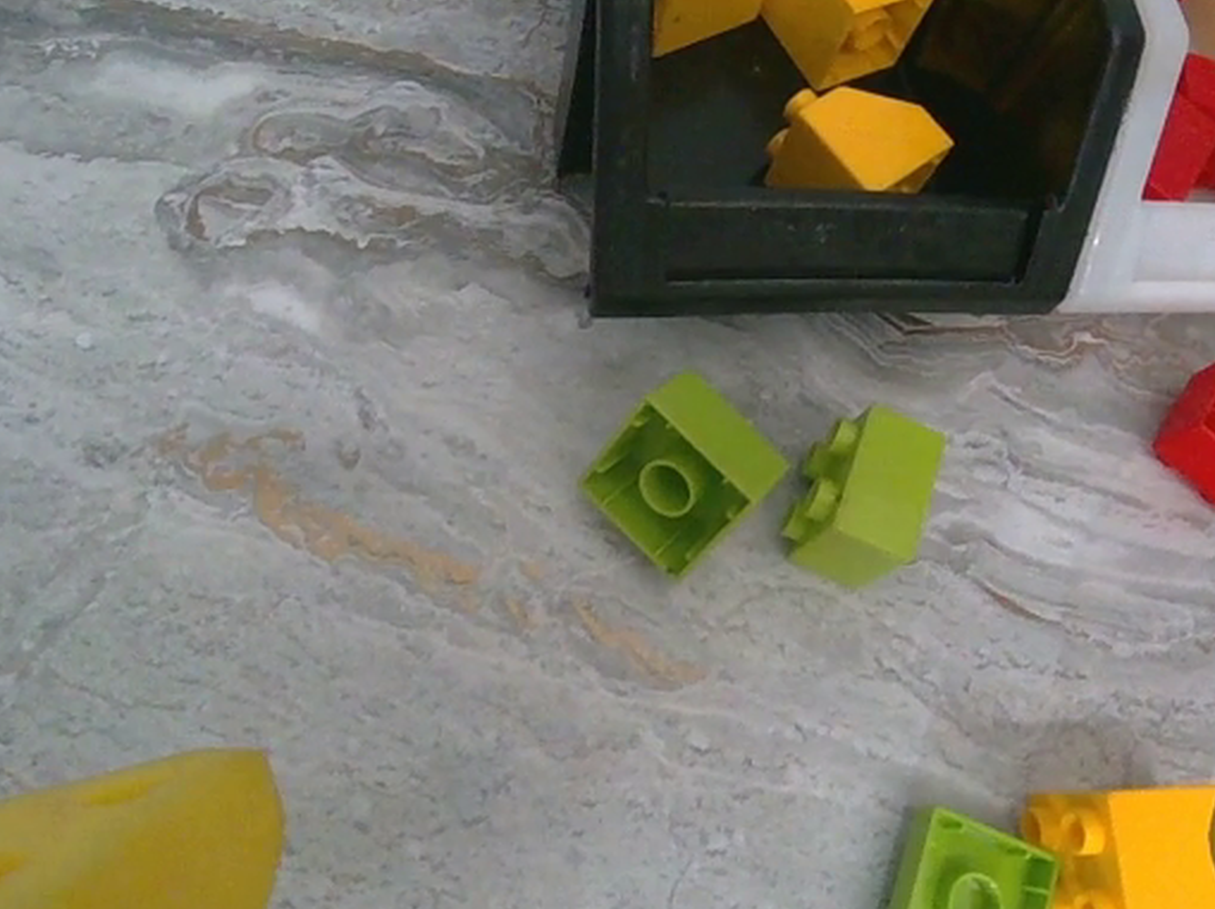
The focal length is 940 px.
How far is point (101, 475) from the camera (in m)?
0.190
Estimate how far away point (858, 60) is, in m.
0.275
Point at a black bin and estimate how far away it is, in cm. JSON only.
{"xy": [1020, 63], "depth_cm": 23.3}
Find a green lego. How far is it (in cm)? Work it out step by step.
Position in the image: (686, 468)
Edge pixels: (621, 530), (739, 412)
Span in the image = √((739 − 621)² + (530 − 412)²) = 167 px
Physical span ≈ 3.7 cm
Depth = focal length × physical span ÷ span in the image = 940 × 3.7 ÷ 167 = 20.8 cm
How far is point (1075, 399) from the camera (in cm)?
26.4
